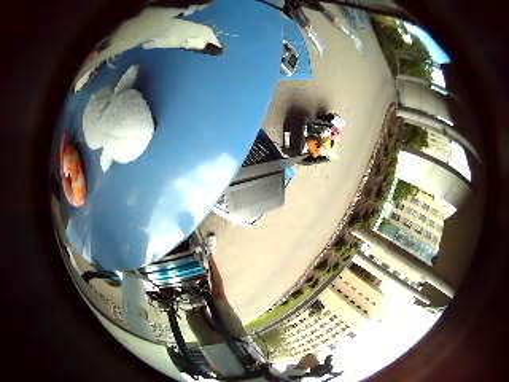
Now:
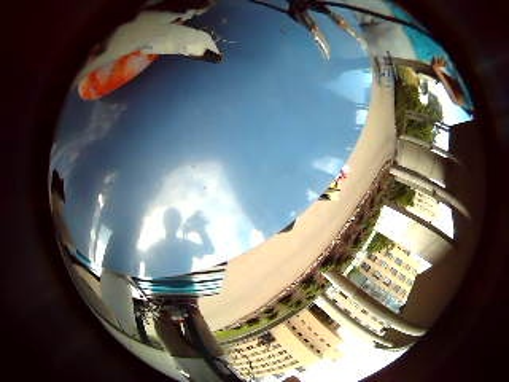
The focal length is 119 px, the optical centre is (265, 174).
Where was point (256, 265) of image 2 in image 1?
[279, 239]
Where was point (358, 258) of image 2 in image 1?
[386, 209]
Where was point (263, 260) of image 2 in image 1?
[284, 233]
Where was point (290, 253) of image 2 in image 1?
[310, 221]
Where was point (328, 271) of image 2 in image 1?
[357, 229]
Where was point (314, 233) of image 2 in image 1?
[330, 195]
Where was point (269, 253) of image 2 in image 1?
[288, 226]
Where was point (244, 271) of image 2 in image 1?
[269, 248]
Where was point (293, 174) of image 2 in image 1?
[166, 174]
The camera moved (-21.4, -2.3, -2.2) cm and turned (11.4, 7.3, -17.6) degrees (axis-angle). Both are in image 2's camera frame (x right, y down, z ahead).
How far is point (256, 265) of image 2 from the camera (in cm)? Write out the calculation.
In image 1: (279, 239)
Lens distortion: too large to triangulate
Depth ≈ 144.4 cm
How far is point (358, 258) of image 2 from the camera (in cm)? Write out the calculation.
In image 1: (386, 209)
Lens distortion: too large to triangulate
Depth ≈ 337.5 cm
